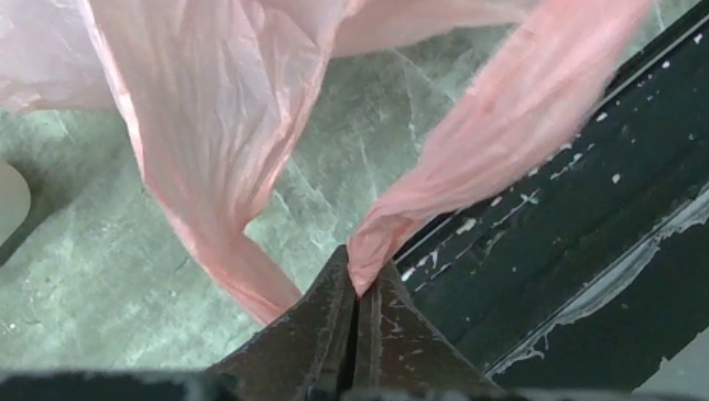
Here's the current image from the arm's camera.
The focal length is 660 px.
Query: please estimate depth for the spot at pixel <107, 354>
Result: 0.298 meters
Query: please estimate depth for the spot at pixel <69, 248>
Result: 0.294 meters
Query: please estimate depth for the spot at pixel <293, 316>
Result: 0.101 meters
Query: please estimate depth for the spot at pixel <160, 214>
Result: 0.295 meters
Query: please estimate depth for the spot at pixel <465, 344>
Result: 0.305 meters
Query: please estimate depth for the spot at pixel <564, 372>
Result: 0.306 meters
